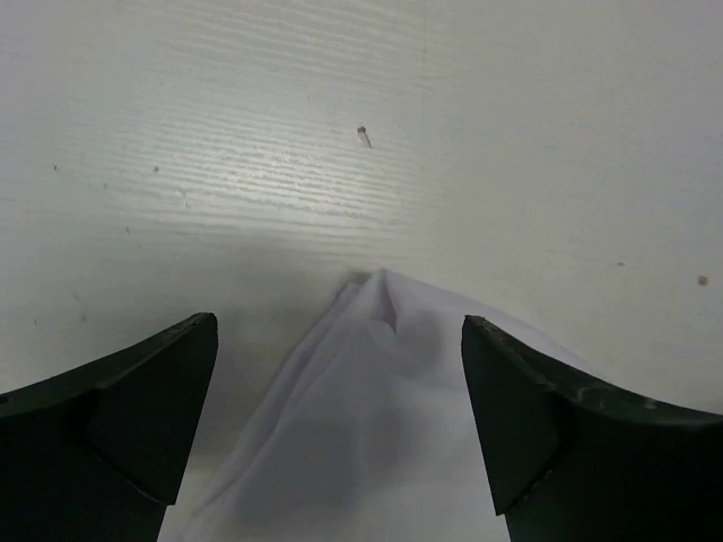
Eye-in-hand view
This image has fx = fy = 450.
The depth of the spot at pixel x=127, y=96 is 17.6cm.
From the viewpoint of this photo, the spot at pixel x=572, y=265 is 22.5cm away.
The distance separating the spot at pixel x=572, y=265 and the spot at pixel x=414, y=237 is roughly 8.6cm.
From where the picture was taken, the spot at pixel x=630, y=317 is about 23.5cm away.
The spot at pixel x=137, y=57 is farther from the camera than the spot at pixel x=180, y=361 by 5.4cm.
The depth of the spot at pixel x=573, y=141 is 21.9cm.
